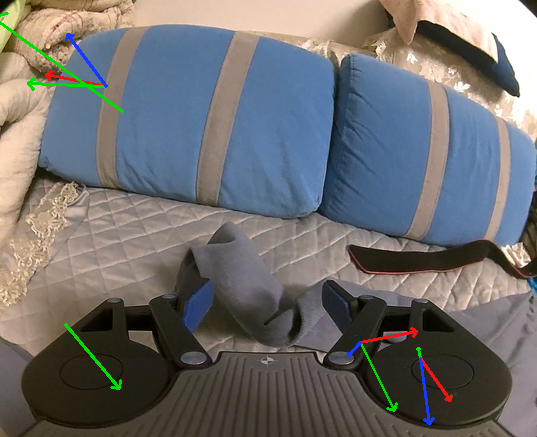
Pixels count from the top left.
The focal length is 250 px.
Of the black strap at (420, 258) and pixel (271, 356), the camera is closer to pixel (271, 356).
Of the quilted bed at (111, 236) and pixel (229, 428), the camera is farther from the quilted bed at (111, 236).
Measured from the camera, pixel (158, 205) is 16.9in away.
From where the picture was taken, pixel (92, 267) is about 11.6in away.
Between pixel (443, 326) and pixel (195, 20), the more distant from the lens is pixel (195, 20).
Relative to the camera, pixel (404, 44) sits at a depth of 15.5in.
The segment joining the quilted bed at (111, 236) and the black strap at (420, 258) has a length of 21.1in.
